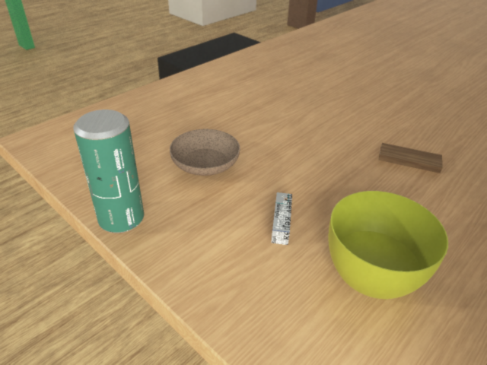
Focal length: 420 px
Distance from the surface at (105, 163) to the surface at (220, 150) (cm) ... 21.8
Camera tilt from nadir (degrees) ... 51
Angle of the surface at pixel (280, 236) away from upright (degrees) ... 1
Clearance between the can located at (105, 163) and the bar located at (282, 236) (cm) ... 15.2
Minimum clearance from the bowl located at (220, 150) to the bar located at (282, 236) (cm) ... 7.6
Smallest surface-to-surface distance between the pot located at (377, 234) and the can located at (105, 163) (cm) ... 21.0
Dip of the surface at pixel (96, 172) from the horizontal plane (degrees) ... 90
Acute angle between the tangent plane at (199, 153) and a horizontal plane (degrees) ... 1
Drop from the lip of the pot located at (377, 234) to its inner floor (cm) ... 5.1
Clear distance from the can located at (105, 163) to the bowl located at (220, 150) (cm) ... 7.2
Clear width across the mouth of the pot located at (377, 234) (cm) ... 11.0
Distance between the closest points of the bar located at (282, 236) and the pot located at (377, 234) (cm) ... 4.3
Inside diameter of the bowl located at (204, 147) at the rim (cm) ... 9.2
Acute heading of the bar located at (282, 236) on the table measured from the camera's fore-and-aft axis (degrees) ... 6
